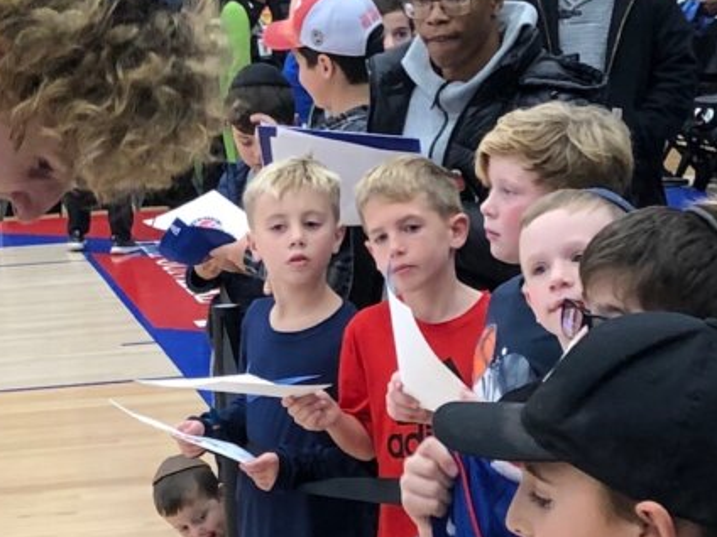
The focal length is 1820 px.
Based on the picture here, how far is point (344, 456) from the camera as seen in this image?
3.29 metres

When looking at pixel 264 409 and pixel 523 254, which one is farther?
pixel 264 409

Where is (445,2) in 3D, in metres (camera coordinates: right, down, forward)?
(0.18, -0.55, 3.87)

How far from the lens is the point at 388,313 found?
3251 mm

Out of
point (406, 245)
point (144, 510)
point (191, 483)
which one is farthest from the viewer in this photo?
point (144, 510)

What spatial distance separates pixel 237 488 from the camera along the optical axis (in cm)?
355

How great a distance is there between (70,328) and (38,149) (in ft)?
24.0

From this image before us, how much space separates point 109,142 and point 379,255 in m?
1.77

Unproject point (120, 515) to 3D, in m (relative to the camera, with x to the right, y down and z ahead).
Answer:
(-0.75, 0.78, 5.70)

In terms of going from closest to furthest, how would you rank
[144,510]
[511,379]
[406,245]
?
1. [511,379]
2. [406,245]
3. [144,510]

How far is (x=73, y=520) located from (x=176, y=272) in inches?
172

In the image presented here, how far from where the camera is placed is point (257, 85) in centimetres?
481

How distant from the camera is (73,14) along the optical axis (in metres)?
1.37

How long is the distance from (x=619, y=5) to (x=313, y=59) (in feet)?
2.96

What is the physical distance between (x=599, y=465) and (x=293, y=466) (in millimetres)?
1807

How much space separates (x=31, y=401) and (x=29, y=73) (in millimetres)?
5984

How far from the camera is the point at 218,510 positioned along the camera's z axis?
13.7 ft

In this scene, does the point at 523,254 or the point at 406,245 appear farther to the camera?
the point at 406,245

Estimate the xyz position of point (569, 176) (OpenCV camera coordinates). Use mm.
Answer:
(343, -150, 3097)

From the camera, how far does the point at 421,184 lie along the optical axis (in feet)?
10.4

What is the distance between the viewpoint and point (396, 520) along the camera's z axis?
3.10 metres

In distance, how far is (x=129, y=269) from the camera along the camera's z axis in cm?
1023

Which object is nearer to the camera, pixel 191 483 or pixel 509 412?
pixel 509 412
